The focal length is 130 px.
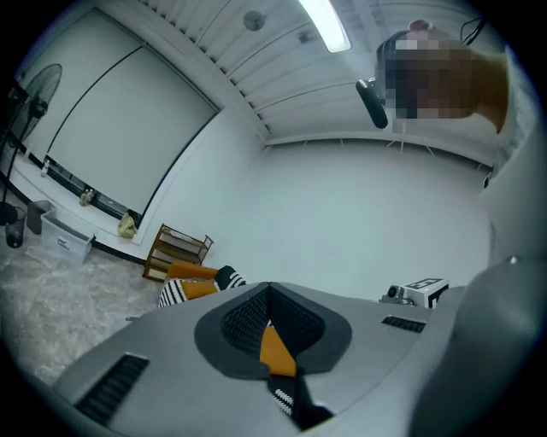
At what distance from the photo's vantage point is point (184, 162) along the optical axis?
142.5 centimetres

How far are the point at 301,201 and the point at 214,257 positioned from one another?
1456 millimetres

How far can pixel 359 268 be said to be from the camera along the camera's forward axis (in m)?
0.881

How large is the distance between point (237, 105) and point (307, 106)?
3.435 ft

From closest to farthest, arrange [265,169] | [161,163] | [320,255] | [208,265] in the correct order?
[320,255]
[161,163]
[208,265]
[265,169]

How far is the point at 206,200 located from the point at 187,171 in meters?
0.487

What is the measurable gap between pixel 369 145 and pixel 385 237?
3.924 ft

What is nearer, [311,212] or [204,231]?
[311,212]

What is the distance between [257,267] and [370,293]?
1.083 m

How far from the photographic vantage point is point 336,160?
1445 millimetres

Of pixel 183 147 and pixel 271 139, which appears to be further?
pixel 271 139

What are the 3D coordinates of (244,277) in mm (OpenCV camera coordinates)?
(-302, 685, 1375)

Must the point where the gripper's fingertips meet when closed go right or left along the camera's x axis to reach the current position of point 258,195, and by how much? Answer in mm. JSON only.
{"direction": "left", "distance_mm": 197}

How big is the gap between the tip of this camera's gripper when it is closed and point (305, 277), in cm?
111.4

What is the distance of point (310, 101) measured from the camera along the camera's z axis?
1.273 meters

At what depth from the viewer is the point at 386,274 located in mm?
750

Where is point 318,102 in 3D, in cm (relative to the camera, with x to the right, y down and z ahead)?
(58.5, -143.8, 124.7)

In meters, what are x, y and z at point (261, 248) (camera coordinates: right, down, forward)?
(-0.118, 0.355, 1.444)

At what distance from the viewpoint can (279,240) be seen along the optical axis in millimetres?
1378

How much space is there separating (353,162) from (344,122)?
57.2 centimetres

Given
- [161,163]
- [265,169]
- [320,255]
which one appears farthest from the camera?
[265,169]

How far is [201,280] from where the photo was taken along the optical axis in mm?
1252

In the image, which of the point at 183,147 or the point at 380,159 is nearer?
the point at 380,159

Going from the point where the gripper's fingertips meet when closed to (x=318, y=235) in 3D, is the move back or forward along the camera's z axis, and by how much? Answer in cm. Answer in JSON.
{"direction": "forward", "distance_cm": 107.1}

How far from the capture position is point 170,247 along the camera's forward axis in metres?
1.458

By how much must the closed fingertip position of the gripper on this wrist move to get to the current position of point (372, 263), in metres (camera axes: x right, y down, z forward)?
(0.789, 0.310, 0.733)

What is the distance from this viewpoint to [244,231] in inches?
66.64
